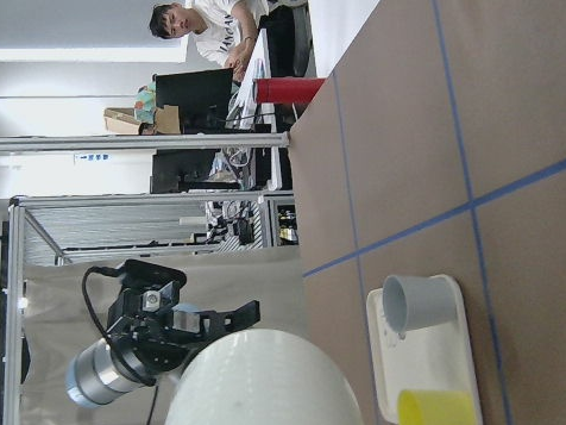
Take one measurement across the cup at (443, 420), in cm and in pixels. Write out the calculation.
True size ≈ 9.4 cm
Endpoints: (398, 420), (475, 420)
Size in pixels = 475 - 398 = 77 px
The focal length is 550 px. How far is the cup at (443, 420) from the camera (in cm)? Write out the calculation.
Distance = focal length × true size / size in pixels = 550 × 9.4 / 77 = 67.1 cm
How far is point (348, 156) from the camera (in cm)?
112.6
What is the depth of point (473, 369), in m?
0.71
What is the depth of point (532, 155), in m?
0.59
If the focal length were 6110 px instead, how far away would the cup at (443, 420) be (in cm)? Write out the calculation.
Distance = focal length × true size / size in pixels = 6110 × 9.4 / 77 = 745.9 cm
